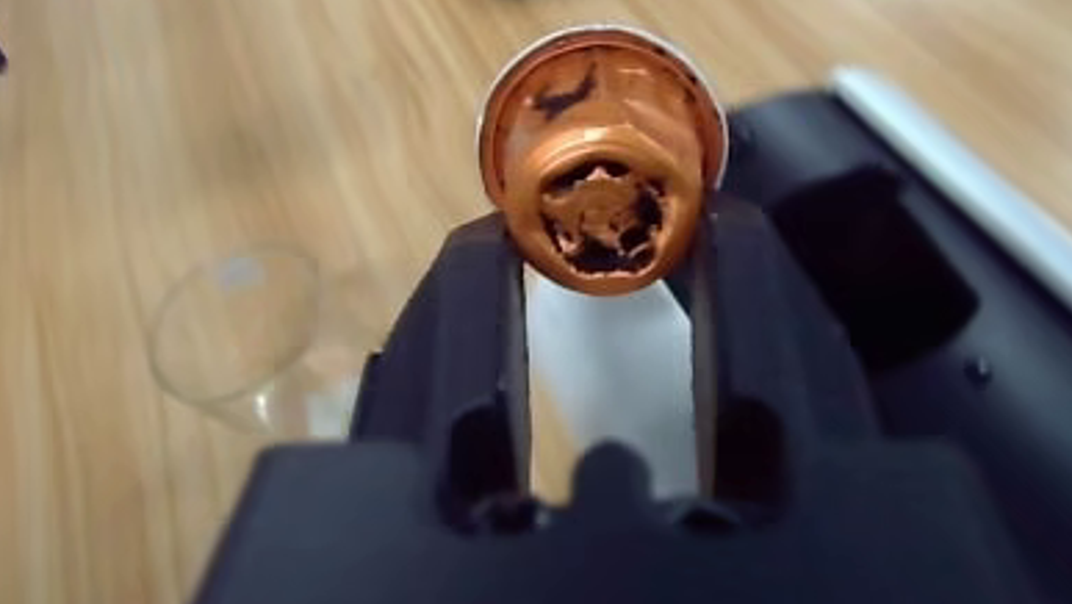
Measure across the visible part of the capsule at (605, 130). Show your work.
Real span: about 3.5 cm
Opposite edges: (555, 282), (637, 34)
Span in the image = sqrt((637 - 555)^2 + (282 - 34)^2) = 261 px
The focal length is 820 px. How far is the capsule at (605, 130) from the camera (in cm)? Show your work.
Depth = focal length * real span / span in the image = 820 * 3.5 / 261 = 11.0 cm
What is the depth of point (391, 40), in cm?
54.7
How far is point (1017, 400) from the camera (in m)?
0.121
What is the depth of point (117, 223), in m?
0.493
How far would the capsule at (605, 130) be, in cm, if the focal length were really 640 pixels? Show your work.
Depth = focal length * real span / span in the image = 640 * 3.5 / 261 = 8.6 cm
